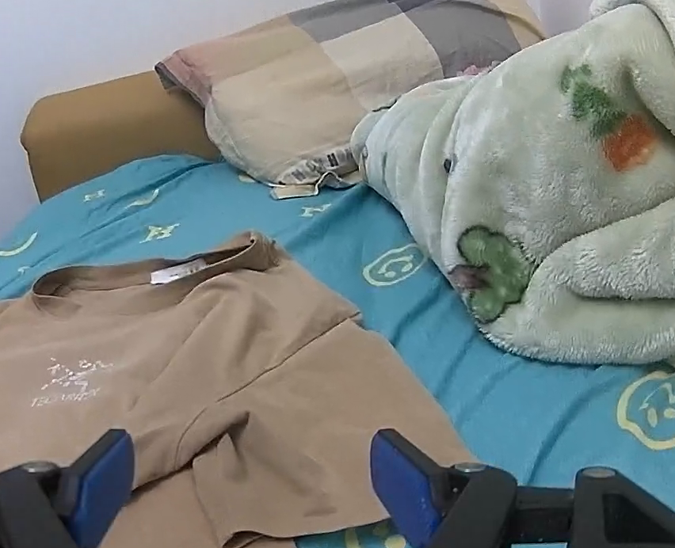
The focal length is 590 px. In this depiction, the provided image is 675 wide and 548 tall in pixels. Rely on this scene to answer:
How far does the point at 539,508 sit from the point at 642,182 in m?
0.333

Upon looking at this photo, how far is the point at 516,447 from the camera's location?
13.22 inches

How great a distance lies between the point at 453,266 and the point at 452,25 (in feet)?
2.163

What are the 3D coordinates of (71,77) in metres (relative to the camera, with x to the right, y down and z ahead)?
(-0.543, -0.422, 1.091)

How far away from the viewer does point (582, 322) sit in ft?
1.249

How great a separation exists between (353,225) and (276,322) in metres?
0.277

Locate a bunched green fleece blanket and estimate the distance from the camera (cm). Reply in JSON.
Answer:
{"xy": [637, 222], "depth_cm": 35.2}

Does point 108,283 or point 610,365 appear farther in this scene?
point 108,283

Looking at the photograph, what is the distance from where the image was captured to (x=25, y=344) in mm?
462

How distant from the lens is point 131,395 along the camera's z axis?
377mm

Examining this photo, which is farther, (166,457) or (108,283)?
(108,283)

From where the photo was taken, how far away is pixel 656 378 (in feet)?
1.172

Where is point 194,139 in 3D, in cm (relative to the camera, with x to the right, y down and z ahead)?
(-25.3, -24.5, 101.8)

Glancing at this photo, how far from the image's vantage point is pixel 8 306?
52.1 centimetres

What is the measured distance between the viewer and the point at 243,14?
1085mm

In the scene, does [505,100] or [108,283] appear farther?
[108,283]

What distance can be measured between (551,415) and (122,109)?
939 millimetres

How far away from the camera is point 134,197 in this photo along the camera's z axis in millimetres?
865
